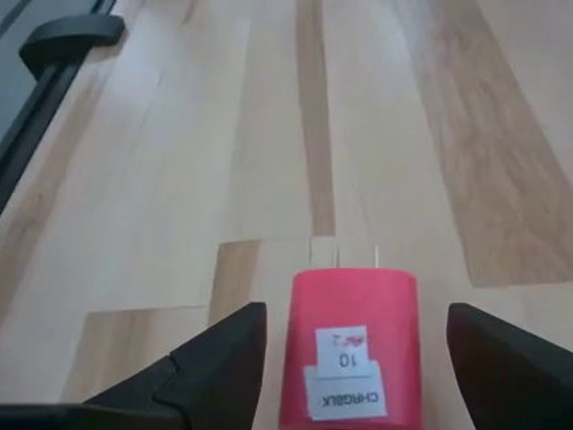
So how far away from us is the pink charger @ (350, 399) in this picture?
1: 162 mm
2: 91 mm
2
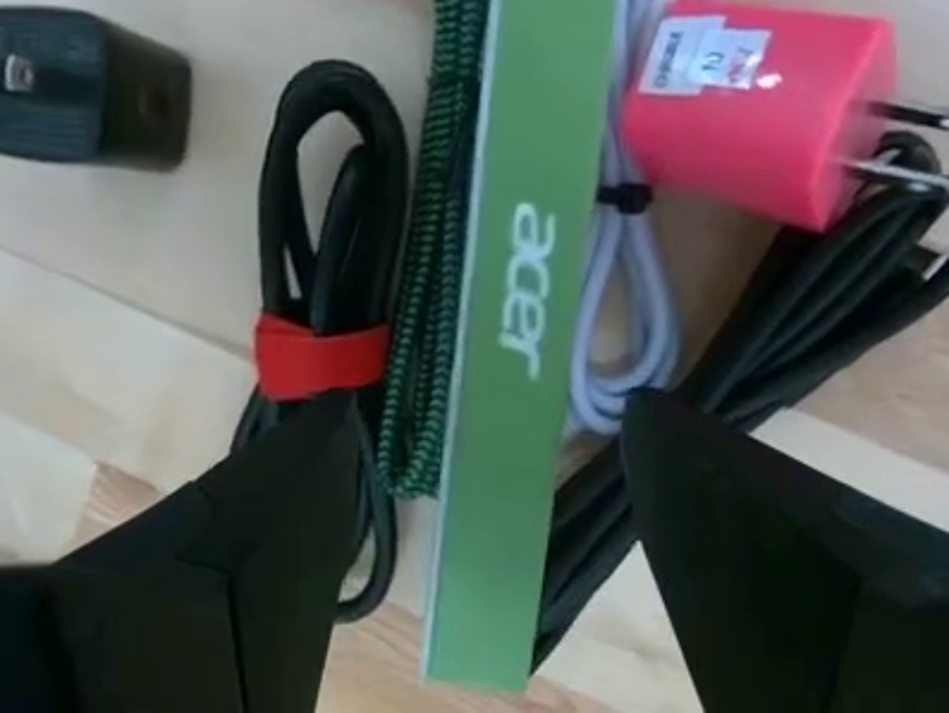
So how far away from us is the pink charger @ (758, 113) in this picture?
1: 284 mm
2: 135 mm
2
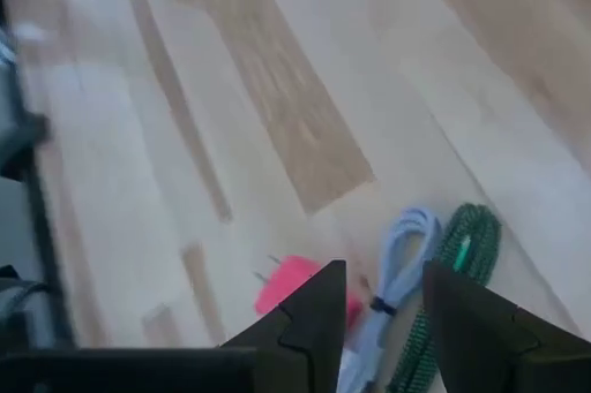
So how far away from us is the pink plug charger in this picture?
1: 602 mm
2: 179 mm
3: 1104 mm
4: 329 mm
2
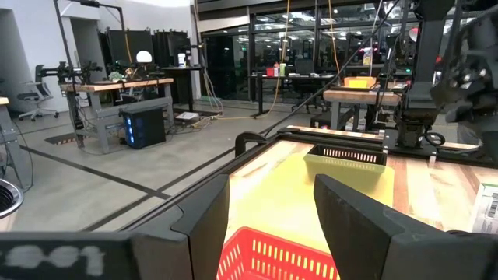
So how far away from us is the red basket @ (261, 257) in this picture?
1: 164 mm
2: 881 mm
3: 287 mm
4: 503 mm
3
